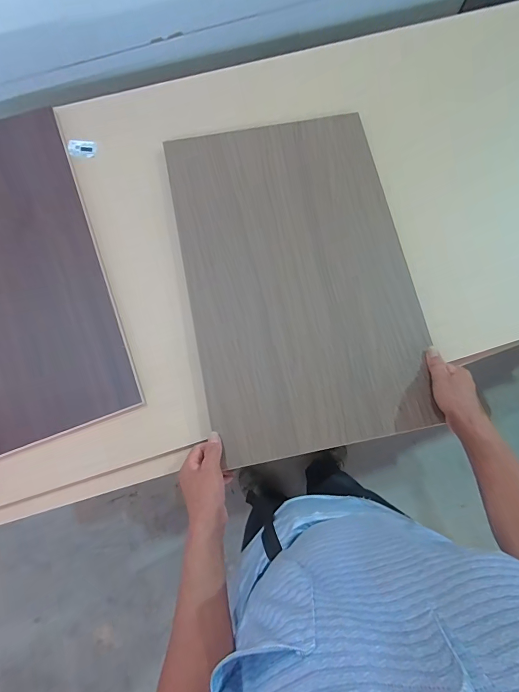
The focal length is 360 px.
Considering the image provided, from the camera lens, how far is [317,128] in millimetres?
757

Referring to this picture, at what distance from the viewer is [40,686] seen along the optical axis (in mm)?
1332

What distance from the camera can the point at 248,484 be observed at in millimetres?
1443

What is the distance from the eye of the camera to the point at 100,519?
4.697 ft

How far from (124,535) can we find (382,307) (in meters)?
1.377

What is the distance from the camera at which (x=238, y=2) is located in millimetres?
1487

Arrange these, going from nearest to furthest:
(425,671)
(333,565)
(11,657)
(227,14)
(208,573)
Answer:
(425,671)
(333,565)
(208,573)
(11,657)
(227,14)

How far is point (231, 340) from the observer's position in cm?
65.3

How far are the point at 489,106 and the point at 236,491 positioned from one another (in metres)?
1.640

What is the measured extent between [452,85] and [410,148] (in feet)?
0.801

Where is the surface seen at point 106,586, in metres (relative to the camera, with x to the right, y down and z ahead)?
(-0.599, 0.943, 1.422)

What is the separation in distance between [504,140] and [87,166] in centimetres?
127.8

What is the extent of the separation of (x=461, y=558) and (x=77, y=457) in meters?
0.581

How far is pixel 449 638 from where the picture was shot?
0.741ft

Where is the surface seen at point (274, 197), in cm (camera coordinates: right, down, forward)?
(3.1, -30.0, 73.0)

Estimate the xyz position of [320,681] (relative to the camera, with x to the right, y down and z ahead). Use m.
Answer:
(0.037, 0.204, 0.220)

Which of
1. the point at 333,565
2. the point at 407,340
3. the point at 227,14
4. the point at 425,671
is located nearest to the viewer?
the point at 425,671

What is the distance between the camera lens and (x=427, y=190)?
59.30 inches

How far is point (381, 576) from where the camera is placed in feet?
1.013

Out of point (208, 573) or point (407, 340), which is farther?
point (407, 340)

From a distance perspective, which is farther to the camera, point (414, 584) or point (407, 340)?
point (407, 340)

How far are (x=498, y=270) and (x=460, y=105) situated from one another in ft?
2.088

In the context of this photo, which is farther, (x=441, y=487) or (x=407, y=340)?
(x=441, y=487)
